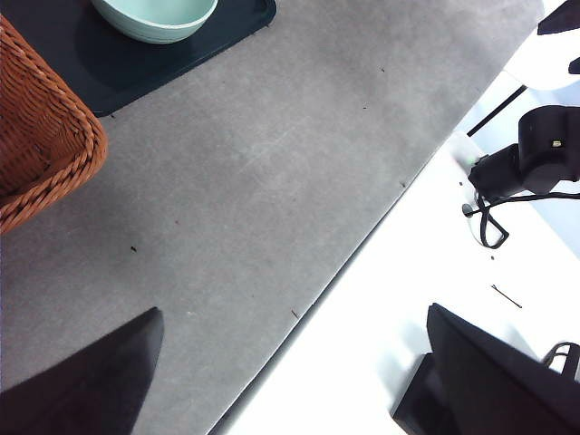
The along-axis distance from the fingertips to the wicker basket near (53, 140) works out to 21.3 centimeters.
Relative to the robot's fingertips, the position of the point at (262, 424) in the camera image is lower.
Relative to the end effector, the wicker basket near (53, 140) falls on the left.
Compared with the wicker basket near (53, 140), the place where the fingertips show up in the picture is lower.
